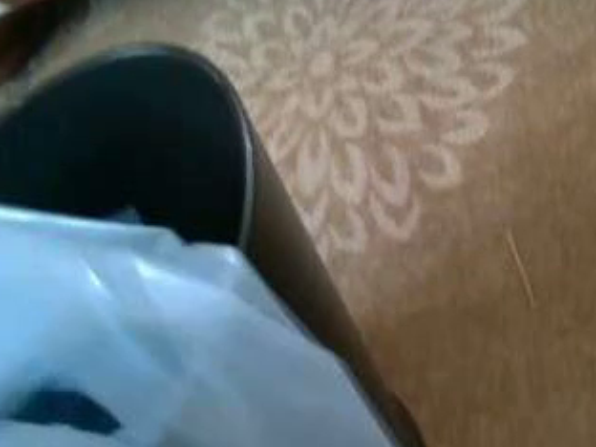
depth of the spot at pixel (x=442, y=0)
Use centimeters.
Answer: 67.7
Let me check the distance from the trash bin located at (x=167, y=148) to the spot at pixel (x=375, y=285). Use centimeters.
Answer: 22.6
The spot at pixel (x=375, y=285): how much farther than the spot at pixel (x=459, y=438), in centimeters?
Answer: 10.0
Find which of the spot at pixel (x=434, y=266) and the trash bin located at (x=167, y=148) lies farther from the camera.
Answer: spot at pixel (x=434, y=266)
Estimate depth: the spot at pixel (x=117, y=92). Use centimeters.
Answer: 36.1
